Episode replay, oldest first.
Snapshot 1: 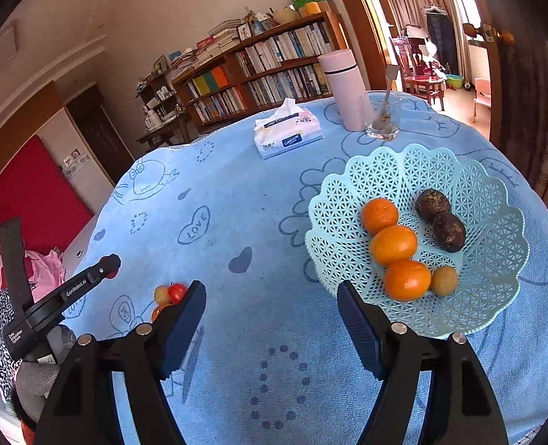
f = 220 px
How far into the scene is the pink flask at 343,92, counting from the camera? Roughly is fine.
339 mm

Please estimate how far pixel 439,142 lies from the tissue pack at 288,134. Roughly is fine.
273 mm

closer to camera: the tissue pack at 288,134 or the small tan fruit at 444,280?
the small tan fruit

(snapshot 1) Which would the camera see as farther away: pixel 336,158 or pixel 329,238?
pixel 336,158

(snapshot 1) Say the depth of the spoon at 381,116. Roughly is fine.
324 mm

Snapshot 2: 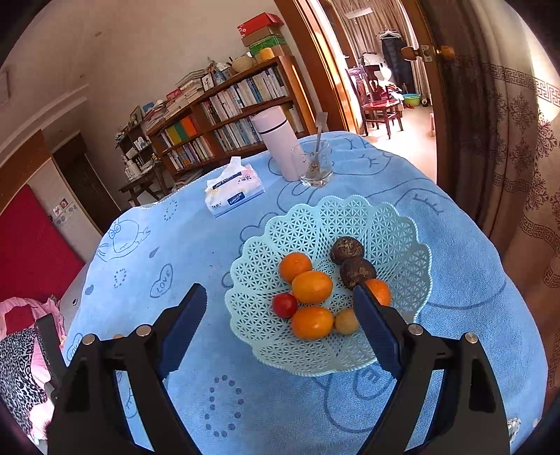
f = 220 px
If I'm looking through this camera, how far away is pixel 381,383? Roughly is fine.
141 mm

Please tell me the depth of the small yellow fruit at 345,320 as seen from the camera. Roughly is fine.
185 mm

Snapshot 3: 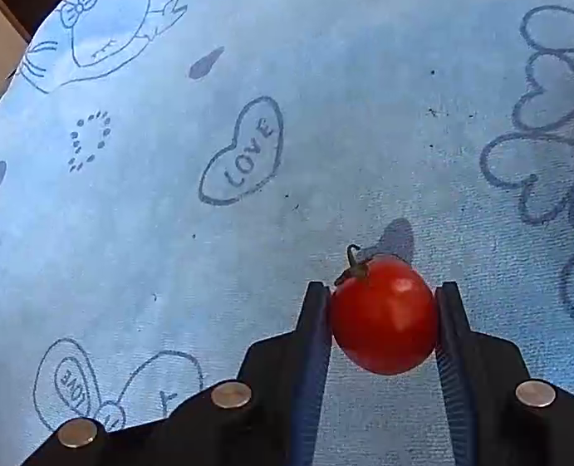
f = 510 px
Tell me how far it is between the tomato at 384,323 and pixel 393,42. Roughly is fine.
239 mm

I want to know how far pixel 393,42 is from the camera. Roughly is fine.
301 mm

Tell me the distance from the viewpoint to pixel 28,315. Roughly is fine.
347 mm

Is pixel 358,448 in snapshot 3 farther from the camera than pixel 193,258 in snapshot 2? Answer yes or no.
no

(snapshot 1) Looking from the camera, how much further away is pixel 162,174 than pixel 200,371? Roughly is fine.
370 mm

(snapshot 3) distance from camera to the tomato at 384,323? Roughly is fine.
112 mm

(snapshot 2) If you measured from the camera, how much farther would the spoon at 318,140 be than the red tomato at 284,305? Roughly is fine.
180 mm

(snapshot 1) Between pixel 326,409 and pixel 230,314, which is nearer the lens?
pixel 326,409

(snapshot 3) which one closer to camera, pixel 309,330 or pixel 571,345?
pixel 309,330

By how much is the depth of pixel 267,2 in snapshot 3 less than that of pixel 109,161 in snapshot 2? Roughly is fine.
2607 mm

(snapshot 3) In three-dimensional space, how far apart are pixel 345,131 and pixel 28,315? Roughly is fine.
267 mm

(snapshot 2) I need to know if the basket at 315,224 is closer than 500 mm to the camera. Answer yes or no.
yes

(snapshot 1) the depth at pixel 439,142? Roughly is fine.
276 mm

